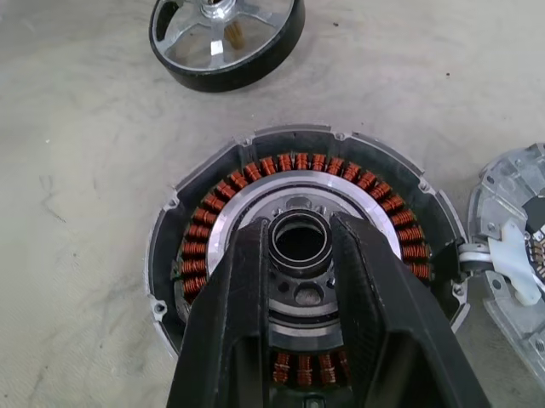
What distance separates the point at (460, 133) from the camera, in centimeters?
Approximately 15.6 centimeters.
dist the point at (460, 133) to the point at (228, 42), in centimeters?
Roughly 13.5 centimeters.
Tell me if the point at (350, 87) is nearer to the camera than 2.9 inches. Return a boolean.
false
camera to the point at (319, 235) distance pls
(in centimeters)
Somewhere near 10.8 centimeters.
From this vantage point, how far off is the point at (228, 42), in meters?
Its depth is about 0.195 meters.
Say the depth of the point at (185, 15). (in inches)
Roughly 7.9 inches from the viewpoint.
